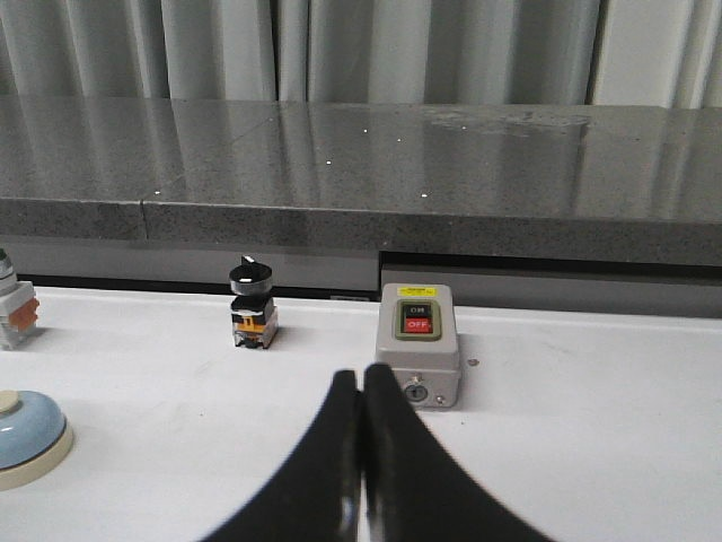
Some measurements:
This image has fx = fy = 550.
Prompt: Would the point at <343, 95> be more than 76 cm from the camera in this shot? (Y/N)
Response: Y

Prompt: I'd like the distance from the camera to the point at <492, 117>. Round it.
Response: It's roughly 92 cm from the lens.

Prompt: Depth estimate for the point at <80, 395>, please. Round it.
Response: Estimated at 41 cm.

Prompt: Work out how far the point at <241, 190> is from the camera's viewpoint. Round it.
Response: It's 55 cm away.

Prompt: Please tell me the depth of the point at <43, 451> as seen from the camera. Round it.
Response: It's about 34 cm away.

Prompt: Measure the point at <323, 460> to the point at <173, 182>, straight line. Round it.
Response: approx 54 cm

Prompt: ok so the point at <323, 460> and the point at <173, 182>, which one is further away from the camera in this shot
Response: The point at <173, 182> sits farther back.

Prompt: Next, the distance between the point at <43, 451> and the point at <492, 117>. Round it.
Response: About 80 cm, straight-line.

